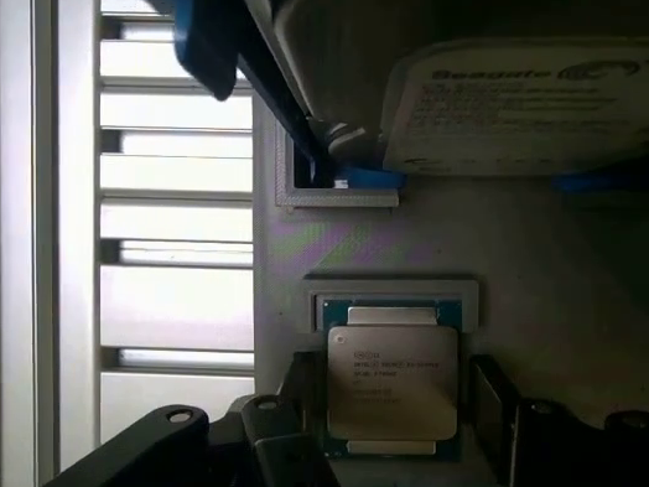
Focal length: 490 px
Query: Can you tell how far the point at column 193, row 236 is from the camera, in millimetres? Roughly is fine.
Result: 179 mm.
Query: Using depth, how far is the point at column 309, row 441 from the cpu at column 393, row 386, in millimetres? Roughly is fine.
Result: 74 mm.
